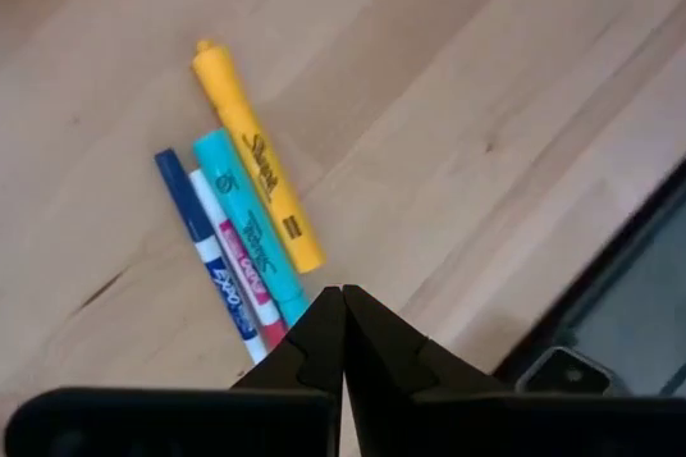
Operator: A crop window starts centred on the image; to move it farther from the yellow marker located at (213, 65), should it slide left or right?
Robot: Right.
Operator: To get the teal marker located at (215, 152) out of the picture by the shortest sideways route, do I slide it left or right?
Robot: Left.
